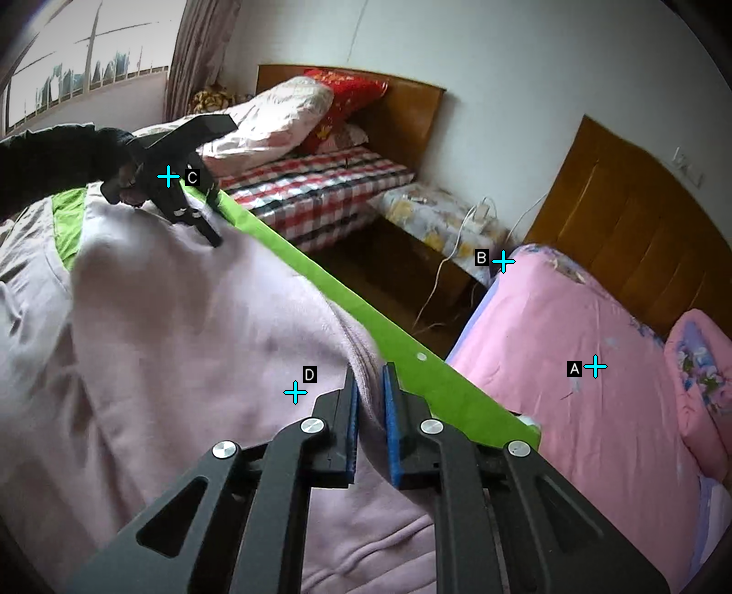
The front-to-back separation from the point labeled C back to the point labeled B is 82.5 centimetres.
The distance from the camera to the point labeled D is 18.7 centimetres.
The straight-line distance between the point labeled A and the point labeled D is 65.9 centimetres.
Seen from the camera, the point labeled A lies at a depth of 48.3 centimetres.
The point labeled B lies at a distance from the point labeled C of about 114.2 centimetres.
